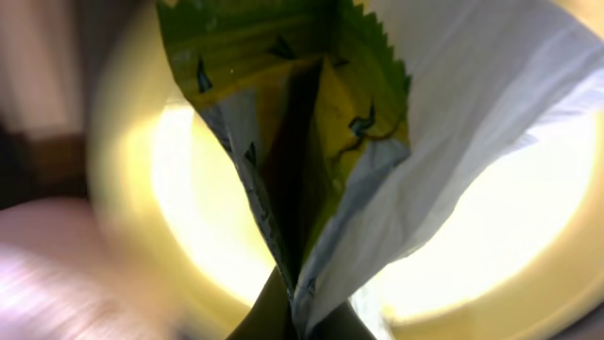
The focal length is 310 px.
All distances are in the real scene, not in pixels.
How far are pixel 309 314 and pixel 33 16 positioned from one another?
5.26 inches

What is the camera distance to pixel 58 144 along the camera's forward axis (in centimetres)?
12.9

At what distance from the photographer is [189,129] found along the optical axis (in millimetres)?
122

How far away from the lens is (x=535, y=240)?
0.453ft

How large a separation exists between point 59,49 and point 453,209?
16.7 cm

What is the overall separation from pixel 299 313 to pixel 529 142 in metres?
0.11

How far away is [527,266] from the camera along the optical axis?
14.5 centimetres

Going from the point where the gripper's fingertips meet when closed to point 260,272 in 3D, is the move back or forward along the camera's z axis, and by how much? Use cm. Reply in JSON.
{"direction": "forward", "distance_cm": 5.0}

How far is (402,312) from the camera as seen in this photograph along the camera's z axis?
0.529 feet

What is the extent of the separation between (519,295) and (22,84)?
0.24m

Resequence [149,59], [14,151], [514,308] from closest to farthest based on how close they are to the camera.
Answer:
[149,59]
[14,151]
[514,308]

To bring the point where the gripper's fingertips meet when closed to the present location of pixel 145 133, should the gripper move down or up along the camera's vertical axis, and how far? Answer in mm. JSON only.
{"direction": "up", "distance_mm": 49}

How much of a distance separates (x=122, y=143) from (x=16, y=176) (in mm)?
59

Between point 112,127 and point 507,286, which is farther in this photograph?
point 507,286

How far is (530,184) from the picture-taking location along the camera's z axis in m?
0.12

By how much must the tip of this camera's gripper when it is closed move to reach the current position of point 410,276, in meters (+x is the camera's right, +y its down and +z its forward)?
(0.055, 0.018, 0.056)

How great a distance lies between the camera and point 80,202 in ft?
0.46

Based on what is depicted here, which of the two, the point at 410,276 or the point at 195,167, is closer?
the point at 195,167

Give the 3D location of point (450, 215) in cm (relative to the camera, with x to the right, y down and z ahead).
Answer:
(6.6, 2.1, 13.3)

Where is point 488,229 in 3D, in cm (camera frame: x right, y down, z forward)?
(8.5, 2.7, 13.6)

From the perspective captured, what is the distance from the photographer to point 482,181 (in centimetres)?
12.6

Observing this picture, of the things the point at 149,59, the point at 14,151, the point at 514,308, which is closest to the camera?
the point at 149,59

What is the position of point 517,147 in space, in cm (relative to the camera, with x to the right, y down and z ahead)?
(8.5, -0.8, 11.8)

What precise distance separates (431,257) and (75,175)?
167 mm

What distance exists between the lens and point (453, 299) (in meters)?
0.16

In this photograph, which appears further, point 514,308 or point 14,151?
point 514,308

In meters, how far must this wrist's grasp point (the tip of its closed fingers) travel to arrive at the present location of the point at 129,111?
0.09
